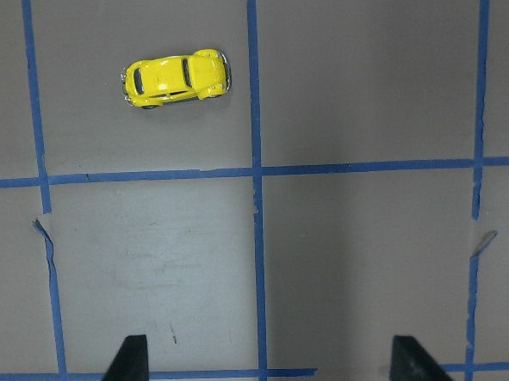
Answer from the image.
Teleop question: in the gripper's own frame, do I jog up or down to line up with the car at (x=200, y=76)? Up
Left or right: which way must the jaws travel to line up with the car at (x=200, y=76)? Left
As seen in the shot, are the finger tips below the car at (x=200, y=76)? Yes
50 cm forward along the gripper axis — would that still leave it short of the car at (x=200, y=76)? No
